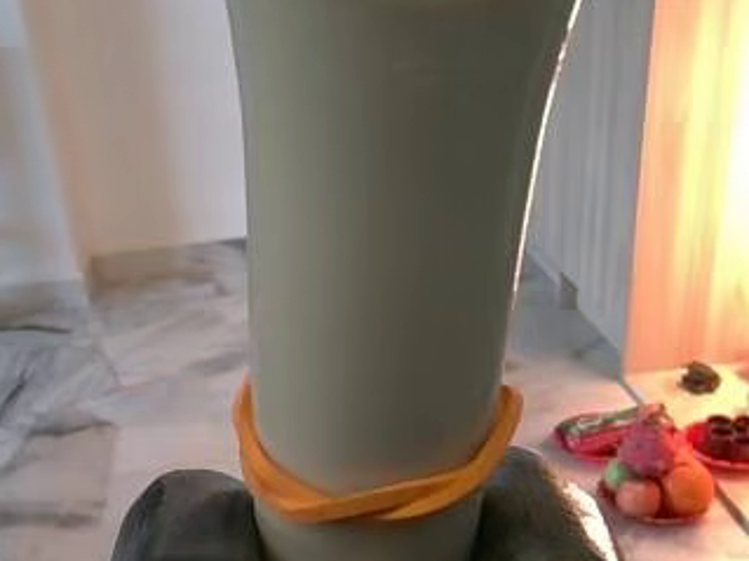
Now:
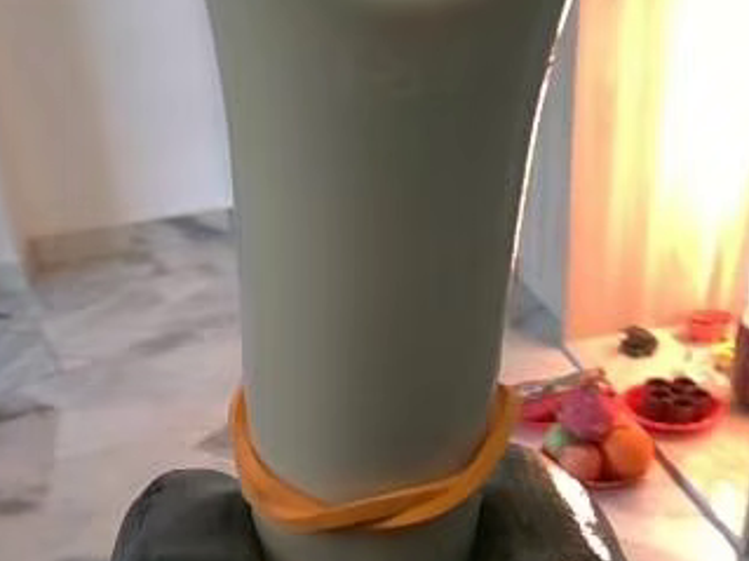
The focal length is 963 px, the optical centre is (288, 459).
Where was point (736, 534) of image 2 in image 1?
out of view
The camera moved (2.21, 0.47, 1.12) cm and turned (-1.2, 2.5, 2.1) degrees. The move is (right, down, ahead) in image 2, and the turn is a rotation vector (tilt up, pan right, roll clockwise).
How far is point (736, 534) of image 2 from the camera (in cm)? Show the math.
Same point in image 1: out of view, so can't triangulate
Depth by eye ≈ 126.0 cm
